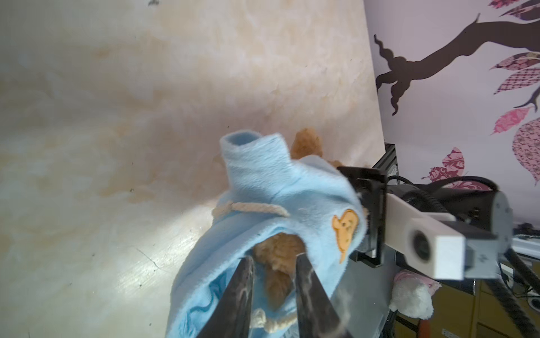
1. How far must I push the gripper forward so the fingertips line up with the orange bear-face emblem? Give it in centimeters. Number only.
4.7
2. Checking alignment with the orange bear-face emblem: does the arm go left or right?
right
